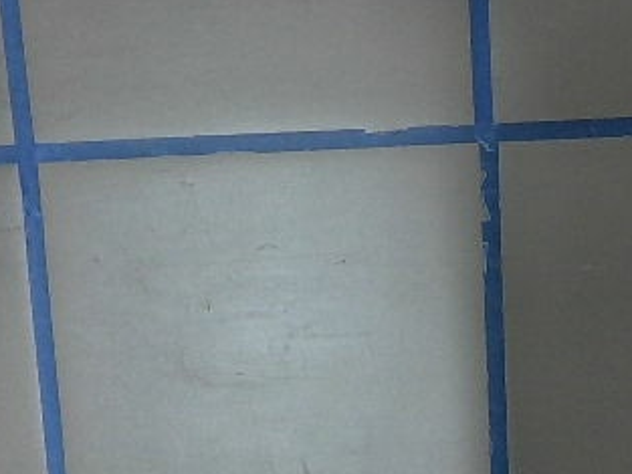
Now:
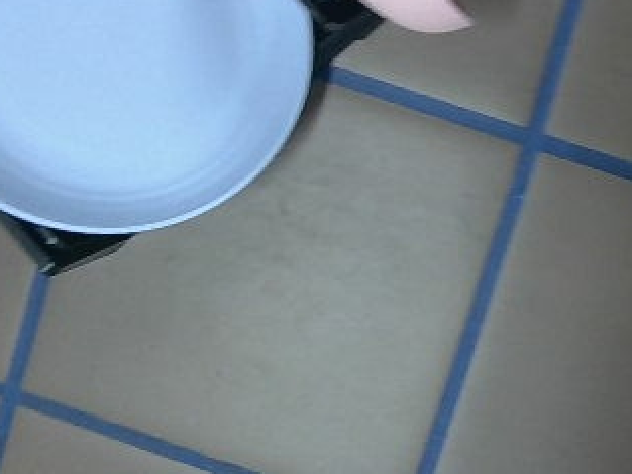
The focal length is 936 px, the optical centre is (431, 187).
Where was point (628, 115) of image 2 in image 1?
[108, 94]
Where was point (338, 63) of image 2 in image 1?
out of view
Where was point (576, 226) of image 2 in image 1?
[105, 221]
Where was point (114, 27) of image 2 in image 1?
out of view
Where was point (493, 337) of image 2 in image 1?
[74, 358]
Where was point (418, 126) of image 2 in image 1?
out of view
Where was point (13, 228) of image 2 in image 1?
out of view
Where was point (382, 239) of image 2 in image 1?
out of view
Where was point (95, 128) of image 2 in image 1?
out of view
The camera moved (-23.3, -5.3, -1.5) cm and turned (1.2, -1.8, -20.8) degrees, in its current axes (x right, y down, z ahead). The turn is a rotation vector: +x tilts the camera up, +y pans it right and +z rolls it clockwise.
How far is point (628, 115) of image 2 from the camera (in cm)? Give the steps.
Match in image 1: (108, 94)
Lens distortion: small
Corrected for the turn = (108, 94) rotated by (-1.2, 1.8, 20.8) degrees = (191, 12)
Disparity in x = 191 - 628 = -437 px
Pixels from centre = 191 - 431 = -240 px
Depth = (focal length * move right - pixels from centre * move ahead) / disparity = (936 * (-23.3) - (-240) * (-1.5)) / (-437) = (-21808.8 - 360) / (-437) = -22168.8 / (-437) = 50.7 cm
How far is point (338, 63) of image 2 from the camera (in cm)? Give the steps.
Match in image 1: out of view, so can't triangulate
Estimated depth ≈ 51.4 cm
